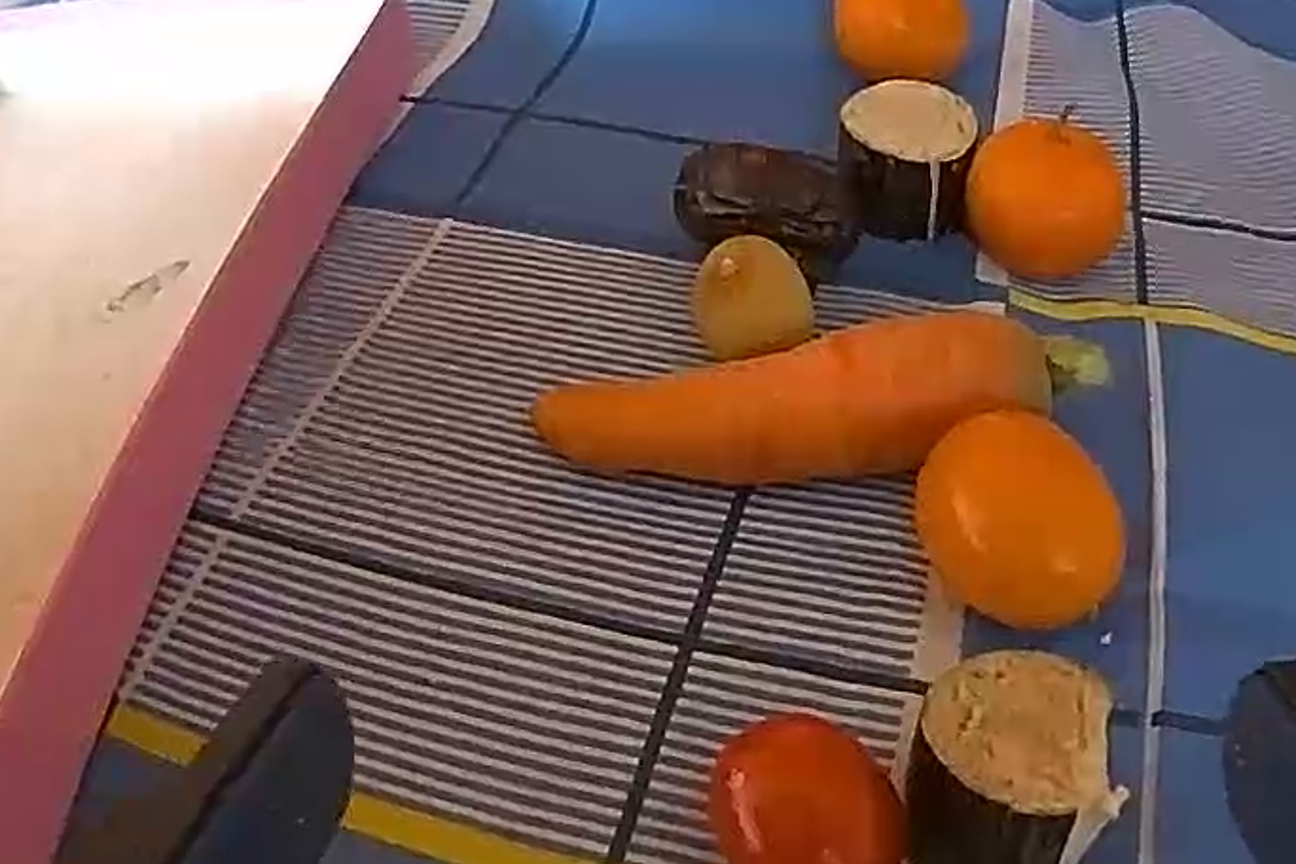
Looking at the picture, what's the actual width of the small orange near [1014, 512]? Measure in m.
Roughly 0.038 m
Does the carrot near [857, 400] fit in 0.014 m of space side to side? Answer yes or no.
No
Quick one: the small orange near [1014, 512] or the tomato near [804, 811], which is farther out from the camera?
The small orange
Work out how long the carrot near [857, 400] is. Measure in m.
Roughly 0.092 m
